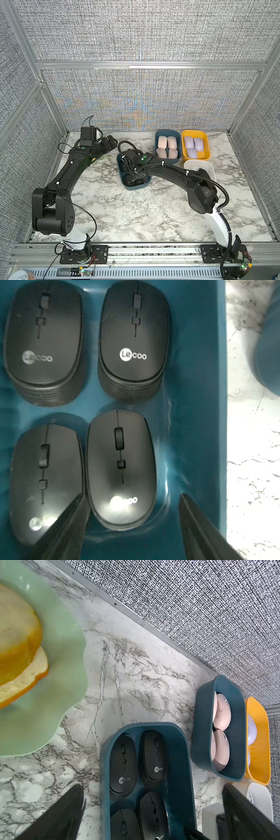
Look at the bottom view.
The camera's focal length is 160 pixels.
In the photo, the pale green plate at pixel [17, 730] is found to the left of the gripper.
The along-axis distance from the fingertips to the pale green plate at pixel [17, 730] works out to 8.7 cm.
